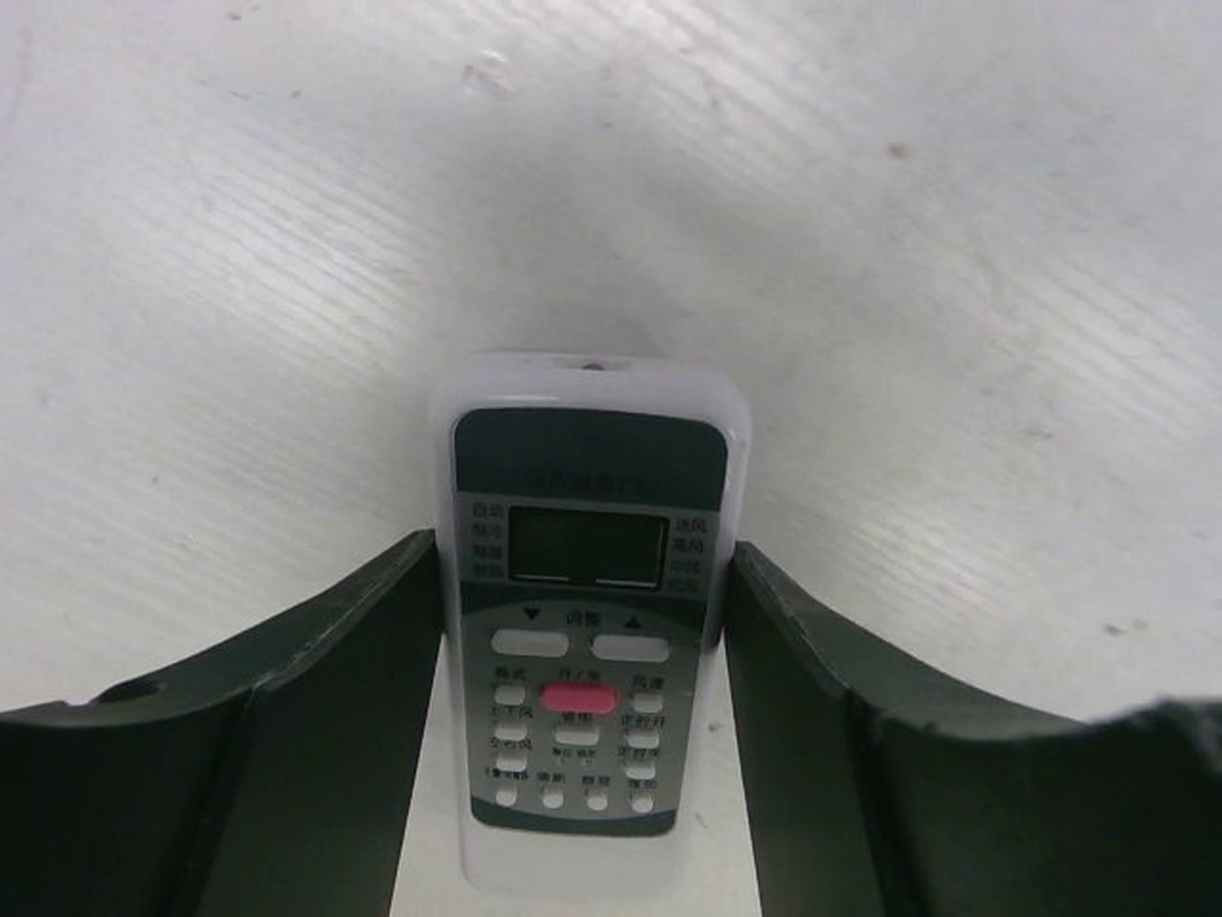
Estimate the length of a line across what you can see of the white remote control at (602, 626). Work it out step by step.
Real size ≈ 4.9 cm
Opposite edges: (447, 626), (718, 626)
Apparent size = 718 − 447 = 271 px
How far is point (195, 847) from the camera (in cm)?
6.3
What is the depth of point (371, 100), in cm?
12.6
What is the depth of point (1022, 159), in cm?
13.3
